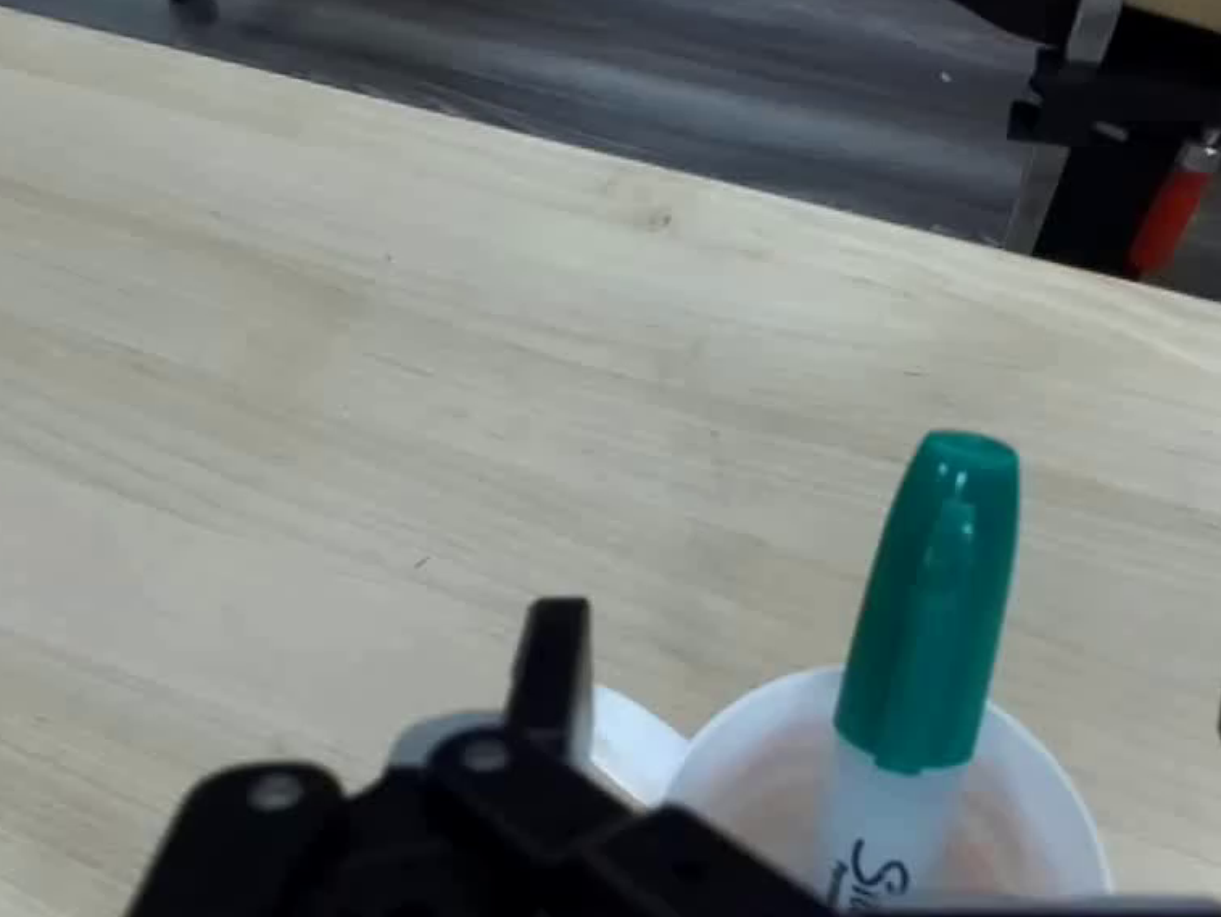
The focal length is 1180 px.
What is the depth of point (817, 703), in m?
0.196
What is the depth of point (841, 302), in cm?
33.2
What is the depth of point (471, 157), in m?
0.363
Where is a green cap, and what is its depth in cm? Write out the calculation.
Location: (923, 647)
Edges: (894, 770), (977, 435)
Size in the image = √((977 - 894)² + (770 - 435)²) = 345 px
Actual size ≈ 5.1 cm
Depth = focal length × actual size / size in the image = 1180 × 5.1 / 345 = 17.4 cm
